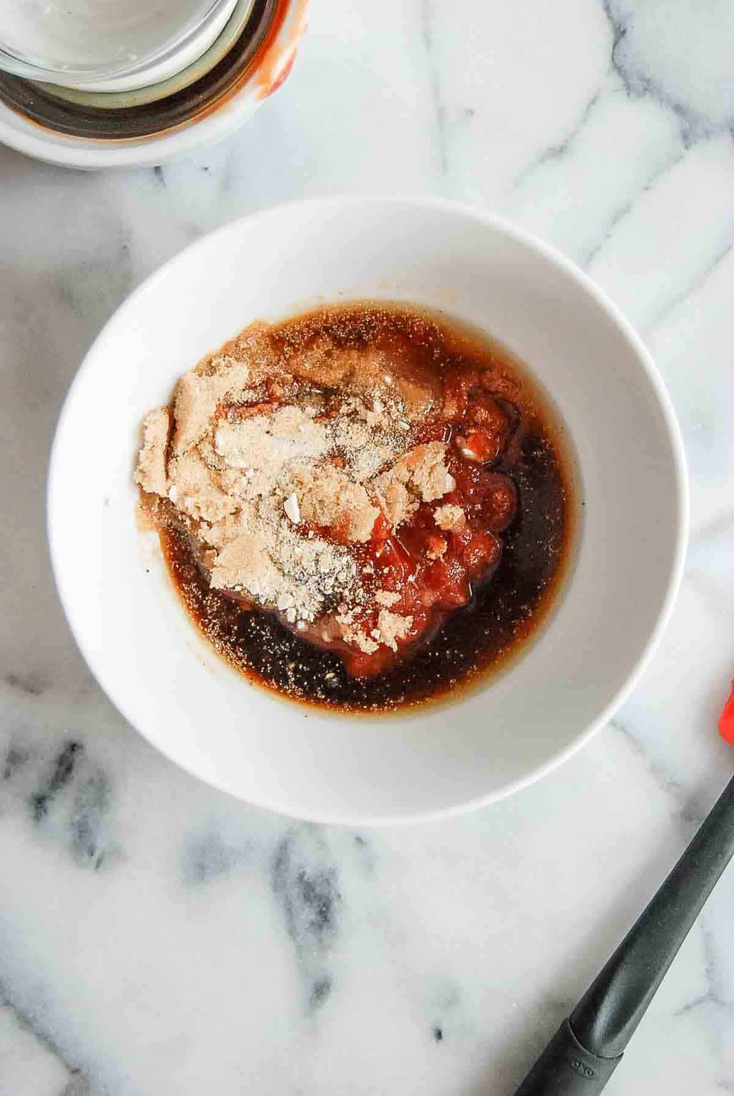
In camera coordinates, the white ceramic bowl @ x=478, y=719 has a depth of 35.2 cm.
The estimated depth of the bowl rim @ x=616, y=321 from the camera is 32.3 cm.
The scene depth at the spot at pixel x=327, y=590 is 34.9 cm.
Seen from the camera, the spot at pixel x=539, y=380 lies at a depth of 35.9 cm.
From the lens, the spot at pixel x=320, y=715 is about 35.7 cm away.
The distance between the lens and the spot at pixel x=34, y=17 is 32.6 cm.
